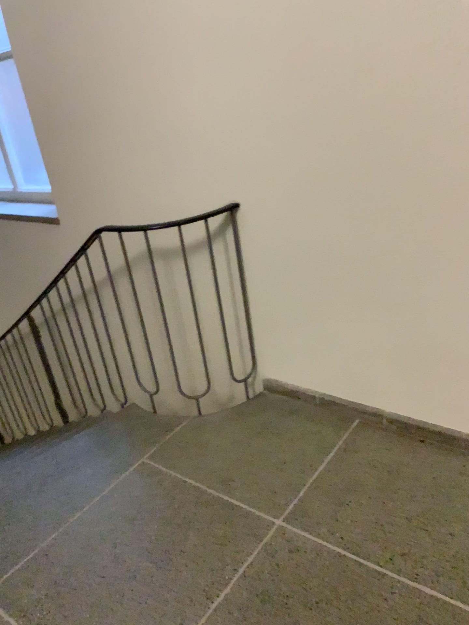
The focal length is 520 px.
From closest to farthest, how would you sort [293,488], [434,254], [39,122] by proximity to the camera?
1. [434,254]
2. [293,488]
3. [39,122]

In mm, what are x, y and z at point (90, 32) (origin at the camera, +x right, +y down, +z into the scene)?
(-628, -1203, 2297)

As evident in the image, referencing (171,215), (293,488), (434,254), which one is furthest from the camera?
(171,215)

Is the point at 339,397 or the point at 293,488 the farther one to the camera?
the point at 339,397

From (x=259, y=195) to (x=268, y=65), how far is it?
48 centimetres

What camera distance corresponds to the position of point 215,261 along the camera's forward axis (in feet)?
7.97

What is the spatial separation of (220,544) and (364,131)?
1441 mm

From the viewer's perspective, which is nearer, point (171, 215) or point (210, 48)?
point (210, 48)

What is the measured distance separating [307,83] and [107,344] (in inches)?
64.2

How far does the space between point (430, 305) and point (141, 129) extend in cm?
145

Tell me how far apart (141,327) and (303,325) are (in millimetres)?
848

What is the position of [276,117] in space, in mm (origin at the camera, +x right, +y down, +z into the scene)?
(155, -687, 1907)

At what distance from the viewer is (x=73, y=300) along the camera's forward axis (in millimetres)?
3146

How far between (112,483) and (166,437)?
32 cm

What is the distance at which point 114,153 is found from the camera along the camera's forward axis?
252 centimetres

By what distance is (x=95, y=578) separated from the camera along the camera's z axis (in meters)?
1.67

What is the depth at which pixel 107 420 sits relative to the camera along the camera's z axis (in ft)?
8.37

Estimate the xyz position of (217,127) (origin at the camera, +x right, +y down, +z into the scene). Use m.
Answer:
(-0.06, -0.71, 2.09)

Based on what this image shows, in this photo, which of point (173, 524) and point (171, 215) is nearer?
point (173, 524)

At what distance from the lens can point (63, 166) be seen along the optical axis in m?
2.83

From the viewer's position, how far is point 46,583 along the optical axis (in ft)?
5.53

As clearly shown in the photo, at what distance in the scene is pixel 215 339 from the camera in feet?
8.54

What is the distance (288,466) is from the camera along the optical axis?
2.00 metres
